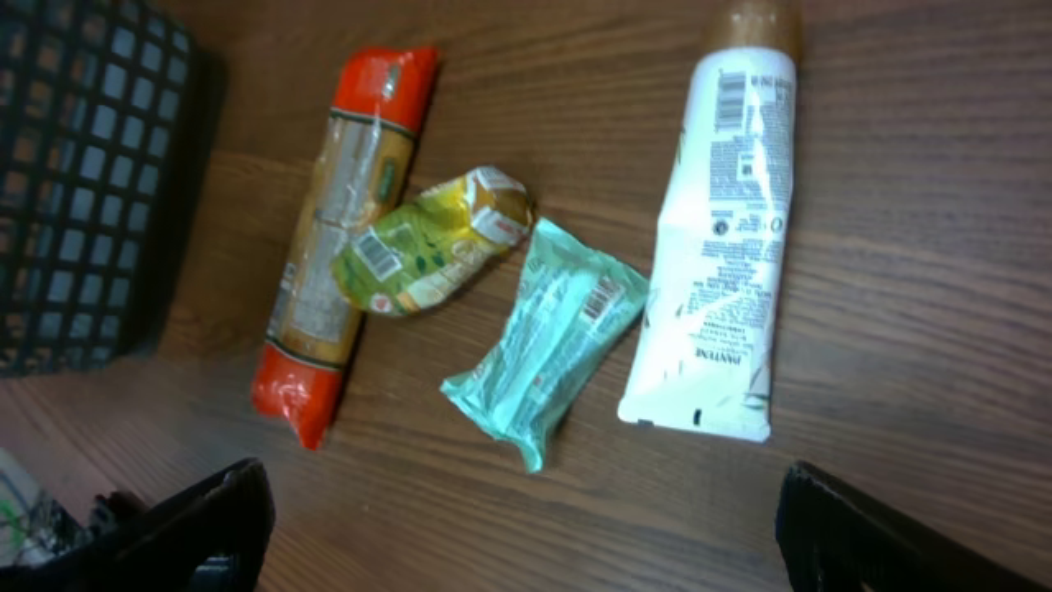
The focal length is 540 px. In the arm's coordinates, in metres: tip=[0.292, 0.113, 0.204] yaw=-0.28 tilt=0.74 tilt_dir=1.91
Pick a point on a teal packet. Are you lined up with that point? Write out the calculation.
Teal packet: at (582, 290)
Going straight down, the gripper lands at: (701, 418)
Gap right in the image ≈ -0.063 m
Gap up in the image ≈ 0.068 m
Image right, in the arm's axes = (cos(yaw), sin(yaw)) = (cos(-0.28), sin(-0.28)) = (0.961, -0.276)
Image up, in the arm's axes = (-sin(yaw), cos(yaw)) = (0.276, 0.961)
Move = gap right × image right + gap up × image up = -0.063 × (0.961, -0.276) + 0.068 × (0.276, 0.961) = (-0.042, 0.083) m
Goal = tip + move = (0.292, 0.113) + (-0.042, 0.083) = (0.250, 0.196) m
Length of the move = √((-0.042)² + 0.083²) = 0.093 m
Lined up (within 0.02 m)? 0.093 ≥ 0.02, so no
